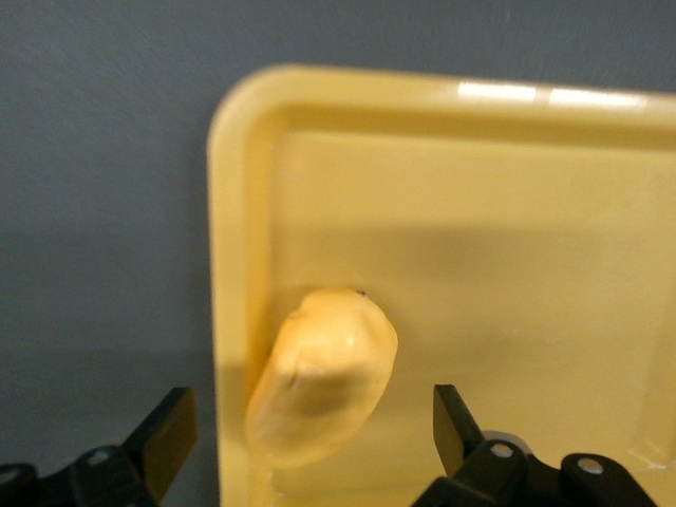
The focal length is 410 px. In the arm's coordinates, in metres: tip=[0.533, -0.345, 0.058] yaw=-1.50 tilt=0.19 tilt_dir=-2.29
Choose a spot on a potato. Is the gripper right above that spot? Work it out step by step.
Potato: at (322, 376)
Spot straight below the gripper: (312, 385)
Error right in the picture ≈ 0.005 m
Error up in the picture ≈ 0.004 m
Picture right, in the arm's axes = (cos(yaw), sin(yaw)) = (cos(-1.50), sin(-1.50)) = (0.071, -0.997)
Picture up, in the arm's axes = (-sin(yaw), cos(yaw)) = (0.997, 0.071)
Move = error right × picture right + error up × picture up = 0.005 × (0.071, -0.997) + 0.004 × (0.997, 0.071) = (0.004, -0.005) m
Target = tip + move = (0.533, -0.345) + (0.004, -0.005) = (0.537, -0.350) m
Length of the move = √(0.004² + (-0.005)²) = 0.006 m
Lined up (within 0.02 m)? 0.006 < 0.02, so yes
